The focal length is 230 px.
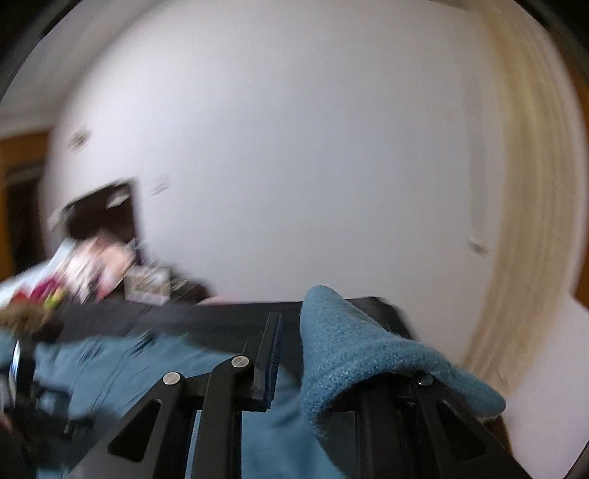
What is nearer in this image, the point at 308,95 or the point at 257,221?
the point at 308,95

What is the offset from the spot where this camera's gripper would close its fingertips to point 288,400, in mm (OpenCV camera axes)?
(-14, 153, 125)

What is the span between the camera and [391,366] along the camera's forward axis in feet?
0.202

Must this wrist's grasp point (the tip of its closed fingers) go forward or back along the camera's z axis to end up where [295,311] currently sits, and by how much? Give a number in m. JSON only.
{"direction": "forward", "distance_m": 0.356}

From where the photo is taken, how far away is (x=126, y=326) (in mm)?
401

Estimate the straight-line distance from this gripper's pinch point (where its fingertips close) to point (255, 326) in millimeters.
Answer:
334

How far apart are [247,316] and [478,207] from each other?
3.287ft

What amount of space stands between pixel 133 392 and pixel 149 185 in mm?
1229

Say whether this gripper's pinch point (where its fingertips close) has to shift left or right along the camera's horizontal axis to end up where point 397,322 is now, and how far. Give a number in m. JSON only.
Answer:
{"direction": "right", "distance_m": 0.204}

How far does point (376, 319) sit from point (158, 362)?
16.90 inches

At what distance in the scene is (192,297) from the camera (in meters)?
1.032

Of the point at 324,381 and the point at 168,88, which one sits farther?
the point at 168,88

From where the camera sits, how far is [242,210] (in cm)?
98.3

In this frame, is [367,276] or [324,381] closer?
[324,381]

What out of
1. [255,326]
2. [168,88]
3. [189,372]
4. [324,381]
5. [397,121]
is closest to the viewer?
[324,381]

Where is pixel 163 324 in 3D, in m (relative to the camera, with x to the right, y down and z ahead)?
(-0.304, 0.150, 0.425)

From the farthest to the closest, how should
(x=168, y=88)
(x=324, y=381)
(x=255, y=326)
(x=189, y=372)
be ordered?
(x=168, y=88)
(x=255, y=326)
(x=189, y=372)
(x=324, y=381)

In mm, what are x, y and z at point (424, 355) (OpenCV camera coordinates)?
(44, 34, 63)

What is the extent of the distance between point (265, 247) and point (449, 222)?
832 millimetres

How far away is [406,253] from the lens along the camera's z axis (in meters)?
0.879

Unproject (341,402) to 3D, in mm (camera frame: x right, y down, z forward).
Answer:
(15, 50, 64)

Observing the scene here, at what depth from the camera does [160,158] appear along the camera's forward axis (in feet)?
3.282

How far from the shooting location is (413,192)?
79.1 cm

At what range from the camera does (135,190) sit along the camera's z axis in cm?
111.5

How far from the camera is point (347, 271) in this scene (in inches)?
37.84

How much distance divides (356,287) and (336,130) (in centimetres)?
67.5

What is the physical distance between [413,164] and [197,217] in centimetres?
103.6
